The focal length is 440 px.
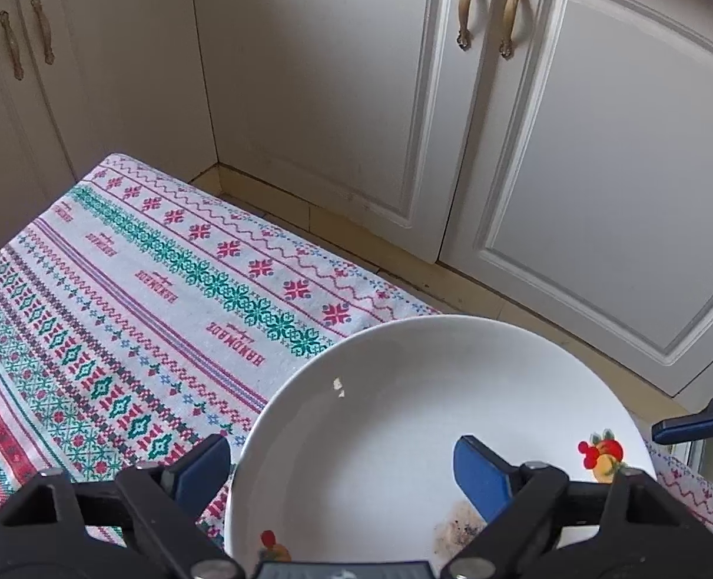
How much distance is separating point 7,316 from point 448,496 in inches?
12.06

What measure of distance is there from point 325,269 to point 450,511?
0.159 m

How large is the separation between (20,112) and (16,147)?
0.069 m

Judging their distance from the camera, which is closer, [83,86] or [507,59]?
[507,59]

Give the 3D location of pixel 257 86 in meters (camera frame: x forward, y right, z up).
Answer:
(0.863, -0.208, 0.445)

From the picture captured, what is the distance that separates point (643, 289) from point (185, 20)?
1.051 metres

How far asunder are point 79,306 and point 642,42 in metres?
0.665

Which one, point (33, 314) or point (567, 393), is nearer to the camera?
point (567, 393)

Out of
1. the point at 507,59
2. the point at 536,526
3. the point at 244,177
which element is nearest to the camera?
the point at 536,526

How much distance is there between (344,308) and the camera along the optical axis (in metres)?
0.252

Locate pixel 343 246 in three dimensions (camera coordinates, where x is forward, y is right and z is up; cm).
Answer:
(104.7, -3.1, 10.4)

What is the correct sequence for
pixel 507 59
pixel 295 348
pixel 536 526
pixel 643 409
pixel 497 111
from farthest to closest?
pixel 643 409 → pixel 497 111 → pixel 507 59 → pixel 295 348 → pixel 536 526

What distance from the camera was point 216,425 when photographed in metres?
0.204

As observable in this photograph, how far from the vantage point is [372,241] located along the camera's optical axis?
980 mm

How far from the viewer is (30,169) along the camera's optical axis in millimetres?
651

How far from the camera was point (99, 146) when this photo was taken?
0.777m

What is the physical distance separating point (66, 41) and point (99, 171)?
52.4cm

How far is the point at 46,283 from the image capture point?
0.259 m

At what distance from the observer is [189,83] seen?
893 millimetres

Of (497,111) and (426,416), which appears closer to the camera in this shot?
(426,416)

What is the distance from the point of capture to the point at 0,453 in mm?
179

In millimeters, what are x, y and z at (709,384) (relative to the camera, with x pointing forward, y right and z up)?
(639, 697, -160)

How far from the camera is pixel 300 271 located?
0.877 feet
